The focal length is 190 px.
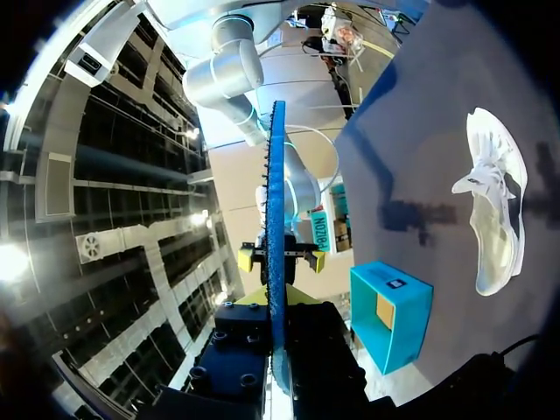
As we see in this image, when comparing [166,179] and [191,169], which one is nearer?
[166,179]

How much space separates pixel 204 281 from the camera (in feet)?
19.648

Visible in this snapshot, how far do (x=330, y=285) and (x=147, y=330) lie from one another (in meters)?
4.346

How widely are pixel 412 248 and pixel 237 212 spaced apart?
210.0 centimetres

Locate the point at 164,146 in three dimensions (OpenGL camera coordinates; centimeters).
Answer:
(-343.9, 206.3, -458.8)

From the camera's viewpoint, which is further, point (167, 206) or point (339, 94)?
point (167, 206)

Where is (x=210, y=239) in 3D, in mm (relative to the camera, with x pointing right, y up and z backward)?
(-2609, -955, -6757)

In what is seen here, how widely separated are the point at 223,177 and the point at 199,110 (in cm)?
87.4

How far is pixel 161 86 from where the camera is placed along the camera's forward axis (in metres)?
3.967

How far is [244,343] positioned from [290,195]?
1.425 ft

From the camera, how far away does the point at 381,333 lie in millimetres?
557

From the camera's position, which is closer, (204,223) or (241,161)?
(241,161)

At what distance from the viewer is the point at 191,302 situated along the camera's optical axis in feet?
16.464

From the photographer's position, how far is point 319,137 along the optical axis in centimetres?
210.3

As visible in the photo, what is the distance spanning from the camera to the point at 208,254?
6504 mm

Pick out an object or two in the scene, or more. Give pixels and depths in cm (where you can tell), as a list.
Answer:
- shoe (494, 206)
- blue box (394, 316)
- insole (277, 201): 7.9 cm

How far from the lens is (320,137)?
82.81 inches

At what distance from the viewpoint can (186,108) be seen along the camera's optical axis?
17.847ft
